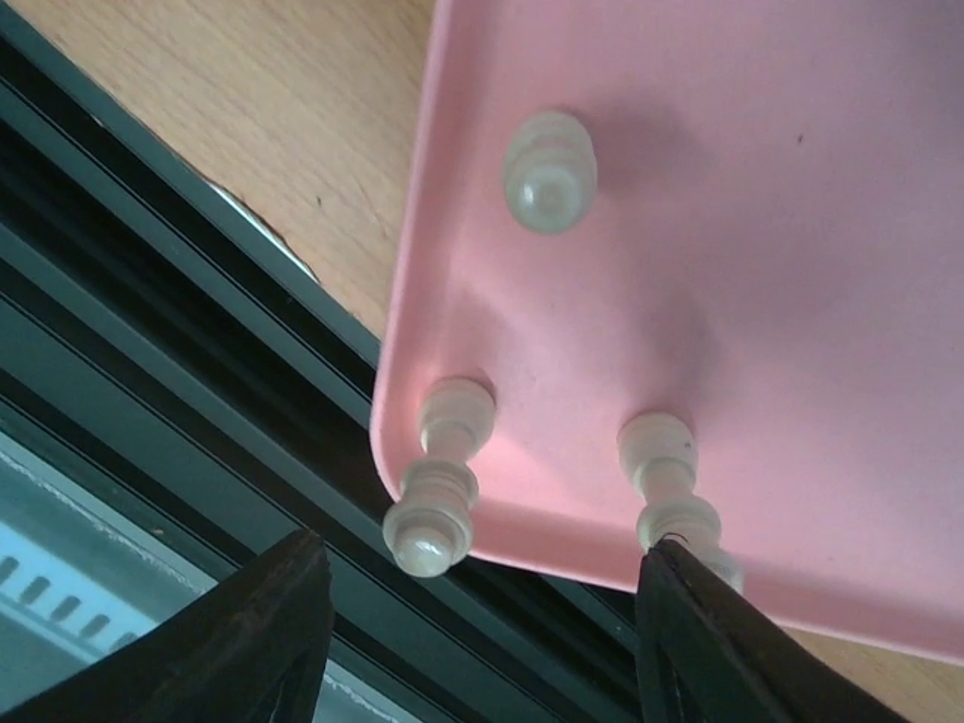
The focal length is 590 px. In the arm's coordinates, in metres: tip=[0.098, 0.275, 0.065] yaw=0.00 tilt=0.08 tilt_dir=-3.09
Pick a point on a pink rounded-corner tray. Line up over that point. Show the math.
Pink rounded-corner tray: at (758, 279)
Where the gripper would land: (506, 423)
Gap right in the picture ~ 0.051 m
Gap up in the picture ~ 0.034 m
Picture right, in the arm's axes = (cos(yaw), sin(yaw)) = (cos(0.00), sin(0.00)) = (1.000, 0.000)
Picture up, in the arm's axes = (-sin(yaw), cos(yaw)) = (0.000, 1.000)
Move = gap right * picture right + gap up * picture up = 0.051 * (1.000, 0.000) + 0.034 * (0.000, 1.000) = (0.051, 0.034) m
Goal = tip + move = (0.098, 0.275) + (0.051, 0.034) = (0.149, 0.309) m
Distance to move = sqrt(0.051**2 + 0.034**2) = 0.061 m
Lined up before moving (within 0.02 m)? 0.061 >= 0.02, so no
